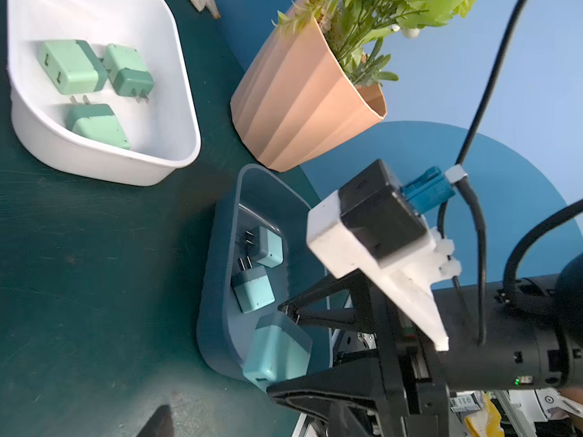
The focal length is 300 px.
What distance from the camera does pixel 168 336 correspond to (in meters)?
0.26

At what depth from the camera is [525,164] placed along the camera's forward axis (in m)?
0.52

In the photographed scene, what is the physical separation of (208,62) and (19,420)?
0.47 meters

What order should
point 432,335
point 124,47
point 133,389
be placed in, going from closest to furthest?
1. point 432,335
2. point 133,389
3. point 124,47

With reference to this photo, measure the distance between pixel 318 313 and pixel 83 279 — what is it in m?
0.20

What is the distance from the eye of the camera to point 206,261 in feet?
1.07

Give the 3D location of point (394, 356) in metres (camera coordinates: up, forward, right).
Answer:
(-0.075, 0.179, 0.058)

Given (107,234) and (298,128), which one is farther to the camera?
(298,128)

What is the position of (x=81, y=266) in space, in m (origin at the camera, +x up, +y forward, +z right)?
(-0.037, 0.225, -0.174)

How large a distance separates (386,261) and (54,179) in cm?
26.6

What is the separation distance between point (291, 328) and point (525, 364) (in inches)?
5.50

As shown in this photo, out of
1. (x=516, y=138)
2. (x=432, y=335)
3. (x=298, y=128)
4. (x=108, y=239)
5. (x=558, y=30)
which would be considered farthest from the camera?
(x=516, y=138)

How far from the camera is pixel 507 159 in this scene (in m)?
0.53

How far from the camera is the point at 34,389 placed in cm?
17.6

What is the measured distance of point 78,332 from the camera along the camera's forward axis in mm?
208

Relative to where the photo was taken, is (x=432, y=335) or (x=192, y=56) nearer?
(x=432, y=335)

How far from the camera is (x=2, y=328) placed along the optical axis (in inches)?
6.84

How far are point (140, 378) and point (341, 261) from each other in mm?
198

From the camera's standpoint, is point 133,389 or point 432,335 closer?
point 432,335

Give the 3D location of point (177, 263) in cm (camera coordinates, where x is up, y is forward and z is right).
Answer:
(-4.5, 29.7, -12.0)

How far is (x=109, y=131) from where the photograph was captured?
0.26 metres

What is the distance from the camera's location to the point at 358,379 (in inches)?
7.23

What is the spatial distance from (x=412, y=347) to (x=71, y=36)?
1.345ft
